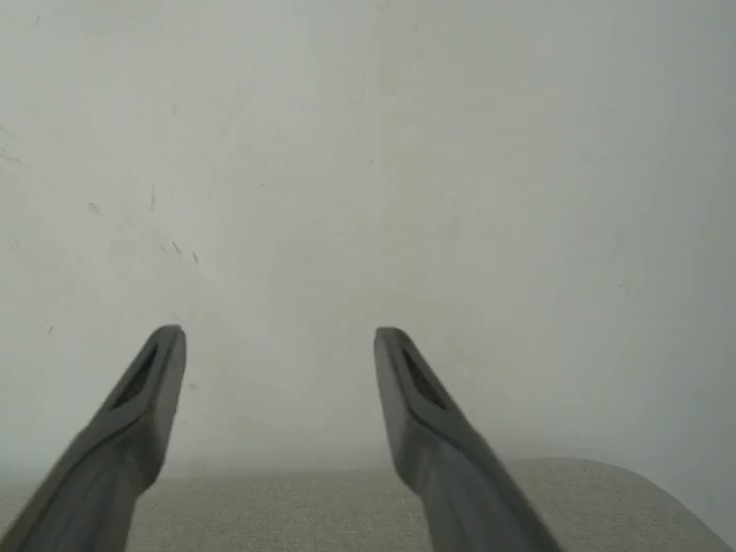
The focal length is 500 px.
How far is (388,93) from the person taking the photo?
1.557 ft

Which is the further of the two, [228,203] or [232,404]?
[232,404]

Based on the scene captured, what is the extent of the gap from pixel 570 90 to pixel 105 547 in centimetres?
52.4

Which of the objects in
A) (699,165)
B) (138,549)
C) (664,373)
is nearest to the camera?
(138,549)

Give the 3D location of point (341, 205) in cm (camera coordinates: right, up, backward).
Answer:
(-2.8, 7.0, -50.0)

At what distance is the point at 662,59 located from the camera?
1.614 ft

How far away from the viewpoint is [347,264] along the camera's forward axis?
518 millimetres

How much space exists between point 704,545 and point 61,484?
18.81 inches

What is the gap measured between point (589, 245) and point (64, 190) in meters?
0.53

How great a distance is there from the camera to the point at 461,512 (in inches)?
2.80

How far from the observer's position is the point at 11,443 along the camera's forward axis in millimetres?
545

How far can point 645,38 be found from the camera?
48.5 cm

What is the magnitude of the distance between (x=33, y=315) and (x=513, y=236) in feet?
1.70

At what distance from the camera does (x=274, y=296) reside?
520 millimetres

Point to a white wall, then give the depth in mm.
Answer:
(444,120), 487 mm

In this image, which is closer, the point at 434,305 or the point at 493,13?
the point at 493,13

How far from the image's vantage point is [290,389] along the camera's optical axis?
1.820 feet

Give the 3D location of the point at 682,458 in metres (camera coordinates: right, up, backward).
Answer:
(0.355, -0.209, -0.625)
